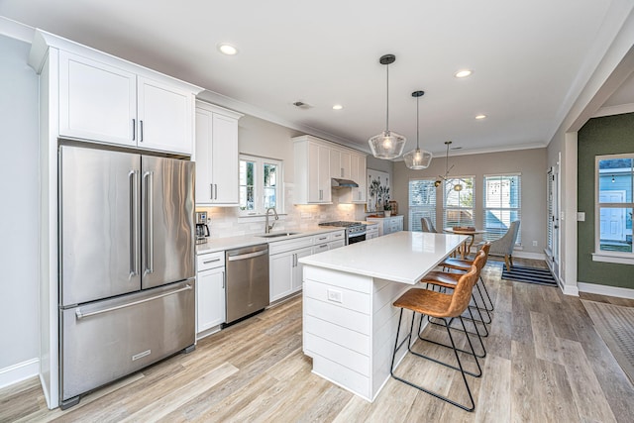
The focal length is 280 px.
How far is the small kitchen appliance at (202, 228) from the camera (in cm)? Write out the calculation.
Edges: (202, 211), (203, 242)
Actual span ≈ 36.3 cm
Span in pixels = √((203 − 202)² + (242 − 211)²) = 31 px
Distance = focal length × actual span / span in pixels = 280 × 36.3 / 31 = 327.9 cm
